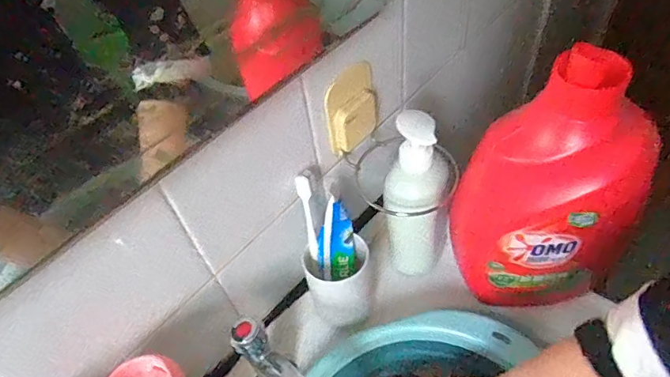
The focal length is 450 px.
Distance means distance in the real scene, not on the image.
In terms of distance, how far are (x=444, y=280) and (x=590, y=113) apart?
285 mm

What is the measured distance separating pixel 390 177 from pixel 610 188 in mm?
201

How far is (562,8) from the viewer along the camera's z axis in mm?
581

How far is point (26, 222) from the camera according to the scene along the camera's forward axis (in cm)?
53.2

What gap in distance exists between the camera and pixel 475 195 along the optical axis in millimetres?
416

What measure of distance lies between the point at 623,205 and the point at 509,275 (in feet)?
0.434

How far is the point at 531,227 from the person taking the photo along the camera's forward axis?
0.394 metres

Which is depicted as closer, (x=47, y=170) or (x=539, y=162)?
(x=539, y=162)

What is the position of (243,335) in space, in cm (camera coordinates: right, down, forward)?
(-8.3, 13.4, 41.1)

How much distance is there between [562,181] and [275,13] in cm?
34.4

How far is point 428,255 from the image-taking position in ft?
1.826

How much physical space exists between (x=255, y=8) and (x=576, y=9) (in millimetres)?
405

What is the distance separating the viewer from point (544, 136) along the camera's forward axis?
347mm

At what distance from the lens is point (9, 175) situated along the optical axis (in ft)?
1.746

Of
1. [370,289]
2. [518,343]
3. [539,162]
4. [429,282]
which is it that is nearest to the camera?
[539,162]

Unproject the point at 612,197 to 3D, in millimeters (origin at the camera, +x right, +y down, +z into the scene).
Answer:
(227, 8, 363)

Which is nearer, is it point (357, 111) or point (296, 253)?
point (357, 111)

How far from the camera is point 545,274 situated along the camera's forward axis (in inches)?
17.91

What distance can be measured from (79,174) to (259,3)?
1.013 ft

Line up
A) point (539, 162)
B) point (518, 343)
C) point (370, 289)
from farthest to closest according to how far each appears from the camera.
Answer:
point (370, 289) → point (518, 343) → point (539, 162)

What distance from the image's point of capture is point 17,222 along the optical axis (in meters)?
0.527

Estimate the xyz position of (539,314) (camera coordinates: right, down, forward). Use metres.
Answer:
(0.235, 0.145, 0.514)

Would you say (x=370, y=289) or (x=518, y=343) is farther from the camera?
(x=370, y=289)
